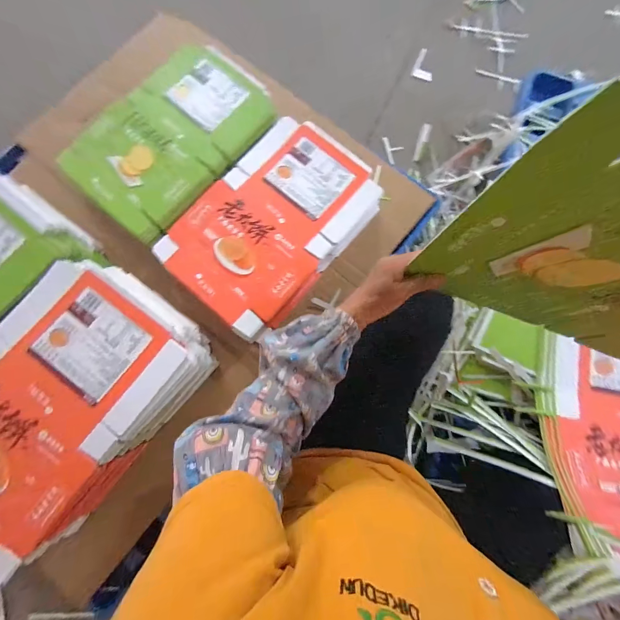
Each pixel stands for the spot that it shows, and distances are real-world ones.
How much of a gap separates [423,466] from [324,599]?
0.62 meters

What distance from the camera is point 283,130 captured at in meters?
0.71

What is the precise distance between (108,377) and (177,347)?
12.3 cm

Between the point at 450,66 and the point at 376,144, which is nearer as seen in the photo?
the point at 376,144

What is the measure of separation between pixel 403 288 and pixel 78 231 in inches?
27.58

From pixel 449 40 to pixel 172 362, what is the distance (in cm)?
138.8

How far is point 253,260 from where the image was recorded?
0.65 metres

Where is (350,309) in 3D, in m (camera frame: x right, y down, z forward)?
(0.051, -0.001, 0.380)

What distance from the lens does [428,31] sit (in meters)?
1.07

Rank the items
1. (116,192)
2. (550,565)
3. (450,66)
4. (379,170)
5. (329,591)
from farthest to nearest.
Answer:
1. (450,66)
2. (379,170)
3. (116,192)
4. (550,565)
5. (329,591)

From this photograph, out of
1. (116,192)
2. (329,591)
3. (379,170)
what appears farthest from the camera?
(379,170)

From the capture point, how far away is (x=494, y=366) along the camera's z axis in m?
0.65

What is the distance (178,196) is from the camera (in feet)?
2.24

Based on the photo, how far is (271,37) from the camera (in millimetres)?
1055

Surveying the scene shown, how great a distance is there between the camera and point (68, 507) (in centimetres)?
50.9

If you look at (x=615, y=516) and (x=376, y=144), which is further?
(x=376, y=144)

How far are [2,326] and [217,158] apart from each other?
534mm

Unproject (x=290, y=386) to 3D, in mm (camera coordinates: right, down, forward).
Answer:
(-23, 88, 351)

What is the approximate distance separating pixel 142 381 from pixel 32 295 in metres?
0.27

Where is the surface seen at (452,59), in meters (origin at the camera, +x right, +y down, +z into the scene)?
(0.514, -0.904, 1.094)

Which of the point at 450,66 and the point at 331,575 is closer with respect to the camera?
the point at 331,575

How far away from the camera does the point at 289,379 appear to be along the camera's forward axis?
353mm

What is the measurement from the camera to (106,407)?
518 millimetres
